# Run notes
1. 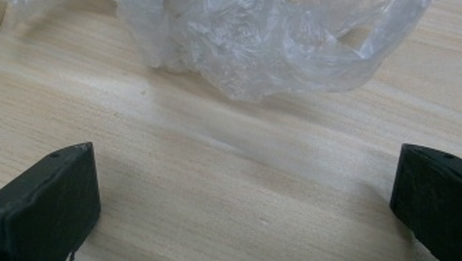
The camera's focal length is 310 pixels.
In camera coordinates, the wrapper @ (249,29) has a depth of 93 millimeters.
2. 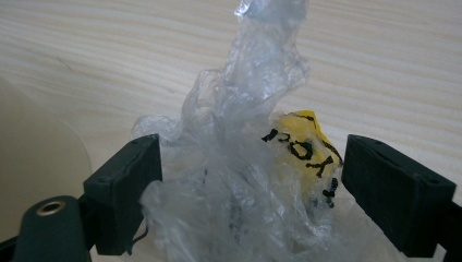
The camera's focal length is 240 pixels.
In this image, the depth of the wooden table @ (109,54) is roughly 185 millimeters.
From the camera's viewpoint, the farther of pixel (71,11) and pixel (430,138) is pixel (71,11).
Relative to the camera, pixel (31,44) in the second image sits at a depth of 194 millimeters.
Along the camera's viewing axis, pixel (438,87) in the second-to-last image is 123 millimeters out.
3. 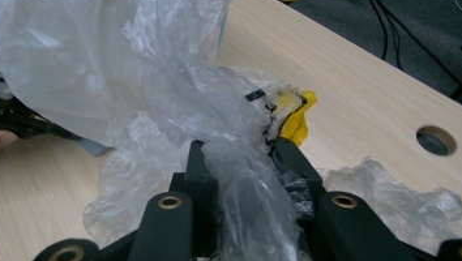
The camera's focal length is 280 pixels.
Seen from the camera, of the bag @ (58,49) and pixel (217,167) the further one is the bag @ (58,49).
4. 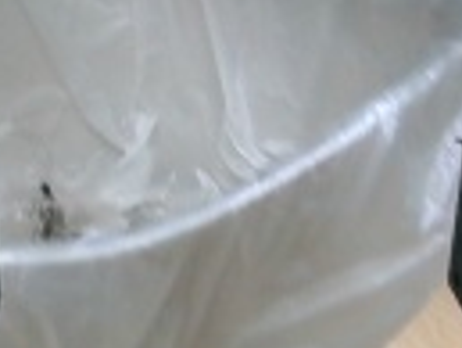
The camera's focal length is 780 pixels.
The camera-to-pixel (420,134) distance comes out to 198 millimeters.
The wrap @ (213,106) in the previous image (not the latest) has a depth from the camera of 115 millimeters.
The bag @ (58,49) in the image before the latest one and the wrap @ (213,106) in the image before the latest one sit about 161 millimeters from each other.
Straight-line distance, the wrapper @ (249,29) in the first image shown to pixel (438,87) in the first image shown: 83 millimeters.
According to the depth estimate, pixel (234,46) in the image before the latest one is 503 millimeters from the camera.
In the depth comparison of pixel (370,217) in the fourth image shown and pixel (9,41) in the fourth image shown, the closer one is pixel (370,217) in the fourth image shown.
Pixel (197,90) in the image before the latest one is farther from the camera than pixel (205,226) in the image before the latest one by 44 millimeters.
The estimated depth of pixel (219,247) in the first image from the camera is 92 millimeters.
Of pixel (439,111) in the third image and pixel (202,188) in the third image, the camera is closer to pixel (202,188) in the third image.
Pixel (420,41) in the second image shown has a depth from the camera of 181 millimeters.
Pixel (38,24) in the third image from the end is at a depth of 205 millimeters.
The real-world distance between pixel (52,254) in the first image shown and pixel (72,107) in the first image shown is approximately 65 millimeters.
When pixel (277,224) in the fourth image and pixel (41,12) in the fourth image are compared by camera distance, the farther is pixel (41,12) in the fourth image.
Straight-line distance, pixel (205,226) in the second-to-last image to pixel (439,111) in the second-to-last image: 469 millimeters.
